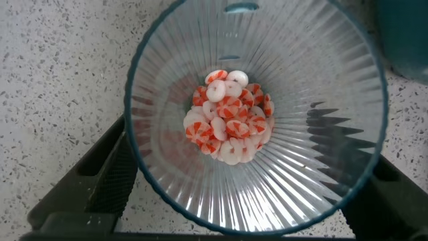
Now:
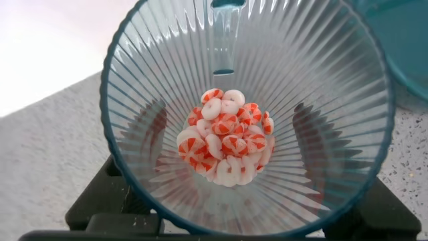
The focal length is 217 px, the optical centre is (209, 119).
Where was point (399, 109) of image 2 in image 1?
[387, 72]
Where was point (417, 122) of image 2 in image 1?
[400, 90]
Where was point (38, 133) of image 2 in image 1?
out of view
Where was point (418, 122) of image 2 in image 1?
[400, 90]
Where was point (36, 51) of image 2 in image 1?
out of view
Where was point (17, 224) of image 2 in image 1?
out of view
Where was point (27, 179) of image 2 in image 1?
out of view
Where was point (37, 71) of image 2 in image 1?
out of view
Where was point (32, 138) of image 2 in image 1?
out of view
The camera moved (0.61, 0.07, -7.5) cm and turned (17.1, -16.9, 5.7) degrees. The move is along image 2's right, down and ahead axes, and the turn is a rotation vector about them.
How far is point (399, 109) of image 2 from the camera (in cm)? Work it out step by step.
Match in image 1: (387, 72)
Lens distortion: small
Without the rotation = (387, 72) rotated by (-17.1, 16.9, -5.7) degrees = (516, 106)
Parallax in x = 516 - 399 = 117 px
Pixels from centre = 516 - 209 = 307 px
Depth = (focal length * move right - pixels from centre * move ahead) / parallax = (217 * 0.61 - 307 * (-7.5)) / 117 = (132.37 - (-2302.5)) / 117 = 2434.87 / 117 = 20.8 cm
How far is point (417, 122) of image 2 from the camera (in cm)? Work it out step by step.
Match in image 1: (400, 90)
Lens distortion: small
Without the rotation = (400, 90) rotated by (-17.1, 16.9, -5.7) degrees = (552, 126)
Parallax in x = 552 - 417 = 135 px
Pixels from centre = 552 - 209 = 343 px
Depth = (focal length * move right - pixels from centre * move ahead) / parallax = (217 * 0.61 - 343 * (-7.5)) / 135 = (132.37 - (-2572.5)) / 135 = 2704.87 / 135 = 20.0 cm
